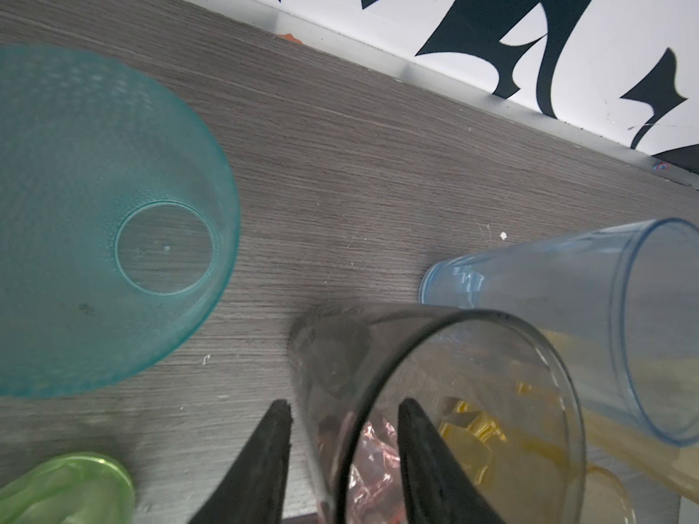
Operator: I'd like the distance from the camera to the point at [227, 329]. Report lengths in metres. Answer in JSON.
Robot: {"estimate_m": 0.182}
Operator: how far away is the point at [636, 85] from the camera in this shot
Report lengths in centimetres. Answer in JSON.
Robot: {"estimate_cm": 28.3}
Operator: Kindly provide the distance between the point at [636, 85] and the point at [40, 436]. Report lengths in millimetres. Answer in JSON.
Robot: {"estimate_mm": 513}
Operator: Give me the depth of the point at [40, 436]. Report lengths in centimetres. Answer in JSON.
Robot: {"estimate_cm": 14.7}
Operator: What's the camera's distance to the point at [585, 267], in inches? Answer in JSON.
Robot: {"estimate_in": 4.8}
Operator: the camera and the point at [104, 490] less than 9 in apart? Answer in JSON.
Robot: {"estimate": true}
